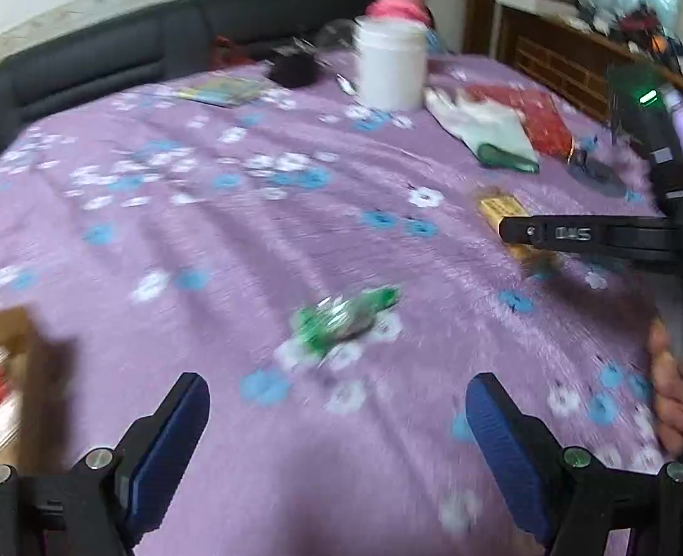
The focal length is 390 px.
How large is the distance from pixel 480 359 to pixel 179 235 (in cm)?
22.2

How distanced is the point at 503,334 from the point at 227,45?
1.211 m

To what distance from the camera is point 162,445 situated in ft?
0.255

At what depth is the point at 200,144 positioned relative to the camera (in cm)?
37.3

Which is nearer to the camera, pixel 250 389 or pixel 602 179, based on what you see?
pixel 250 389

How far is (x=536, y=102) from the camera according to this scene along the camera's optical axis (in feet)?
1.415

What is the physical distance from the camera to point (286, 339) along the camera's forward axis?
0.704ft

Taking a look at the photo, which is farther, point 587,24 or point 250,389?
point 587,24

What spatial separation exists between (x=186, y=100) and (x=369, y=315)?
436mm

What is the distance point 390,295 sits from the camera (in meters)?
0.236

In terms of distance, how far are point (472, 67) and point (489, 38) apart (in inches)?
43.84

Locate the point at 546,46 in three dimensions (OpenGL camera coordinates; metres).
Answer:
(0.667, 0.746, -0.969)

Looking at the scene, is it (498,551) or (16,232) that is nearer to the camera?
(498,551)

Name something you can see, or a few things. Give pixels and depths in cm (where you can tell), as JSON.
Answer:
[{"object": "packet", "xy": [496, 209]}, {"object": "green wrapped candy", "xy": [342, 318], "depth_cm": 21.0}]

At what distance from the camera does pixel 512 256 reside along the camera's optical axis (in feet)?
0.857

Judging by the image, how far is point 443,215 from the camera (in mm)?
291

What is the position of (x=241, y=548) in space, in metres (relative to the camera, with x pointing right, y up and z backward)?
(-0.044, -0.119, -0.136)

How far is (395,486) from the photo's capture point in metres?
0.159
